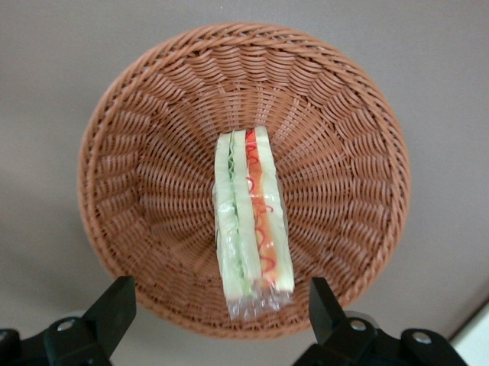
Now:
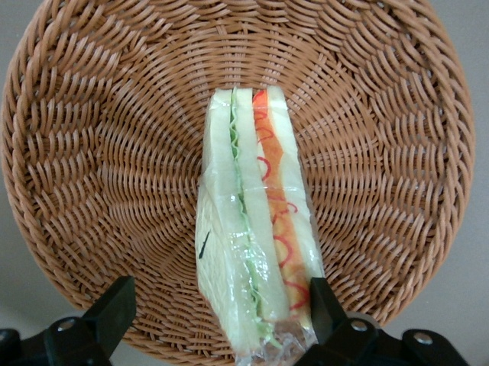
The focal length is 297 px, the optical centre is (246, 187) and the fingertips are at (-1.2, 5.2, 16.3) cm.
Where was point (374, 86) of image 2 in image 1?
[335, 117]
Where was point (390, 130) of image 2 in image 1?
[352, 146]
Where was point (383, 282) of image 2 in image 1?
[361, 257]
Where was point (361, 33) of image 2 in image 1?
[319, 85]
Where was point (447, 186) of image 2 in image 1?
[393, 184]
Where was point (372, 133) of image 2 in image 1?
[340, 149]
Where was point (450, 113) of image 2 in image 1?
[386, 135]
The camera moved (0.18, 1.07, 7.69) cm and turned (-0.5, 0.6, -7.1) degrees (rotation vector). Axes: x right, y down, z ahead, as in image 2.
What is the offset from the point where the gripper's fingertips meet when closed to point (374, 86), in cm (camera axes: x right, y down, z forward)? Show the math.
Match in image 1: (335, 117)
Lens distortion: small
Corrected for the turn = (335, 117) rotated by (0.5, -0.6, 7.1) degrees = (340, 126)
Shift in y = 126 − 86 = 40 px
Pixels from centre = 126 − 187 = -61 px
Depth = (focal length × move down − pixels from centre × move ahead) ÷ shift = (297 × 1.07 − (-61) × 7.69) ÷ 40 = (317.79 − (-469.09)) ÷ 40 = 786.88 ÷ 40 = 19.7 cm
Right of the camera = (x − centre x) × depth ÷ focal length = (374 − 246) × 19.7 ÷ 297 = 8.5 cm
Down from the camera = (y − centre y) × depth ÷ focal length = (86 − 187) × 19.7 ÷ 297 = -6.7 cm
Offset = (right, down, depth) − fingertips = (8.5, -6.7, 19.7) − (-1.2, 5.2, 16.3) = (9.7, -11.9, 3.4) cm
Would the fingertips close on that exact spot? no
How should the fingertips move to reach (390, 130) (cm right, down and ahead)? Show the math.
Match in image 1: (352, 146)
Lens distortion: small
Corrected for the turn = (352, 146) rotated by (0.5, -0.6, 7.1) degrees = (353, 157)
Shift in x = 353 − 390 = -37 px
Pixels from centre = 353 − 246 = 107 px
Depth = (focal length × move right − pixels from centre × move ahead) ÷ shift = (297 × 0.18 − 107 × 7.69) ÷ (-37) = (53.46 − 822.83) ÷ (-37) = -769.37 ÷ (-37) = 20.8 cm
Right of the camera = (x − centre x) × depth ÷ focal length = (390 − 246) × 20.8 ÷ 297 = 10.1 cm
Down from the camera = (y − centre y) × depth ÷ focal length = (130 − 187) × 20.8 ÷ 297 = -4.0 cm
Offset = (right, down, depth) − fingertips = (10.1, -4.0, 20.8) − (-1.2, 5.2, 16.3) = (11.3, -9.2, 4.5) cm
Would the fingertips close on that exact spot? no
